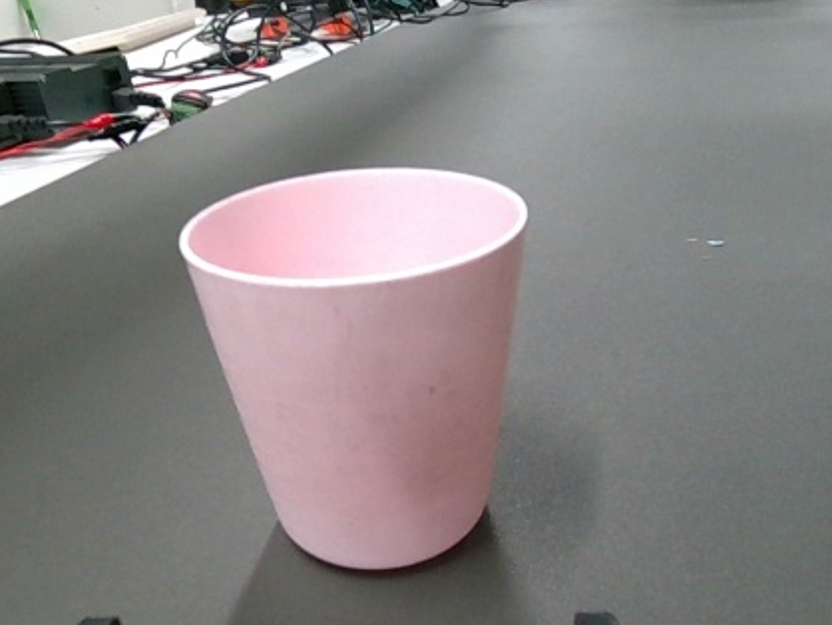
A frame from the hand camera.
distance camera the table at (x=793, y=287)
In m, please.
0.312 m.
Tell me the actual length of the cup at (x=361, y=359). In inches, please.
4.0 in.
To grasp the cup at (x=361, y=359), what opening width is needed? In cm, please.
6.2 cm.
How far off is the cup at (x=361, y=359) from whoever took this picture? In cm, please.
14.9 cm.
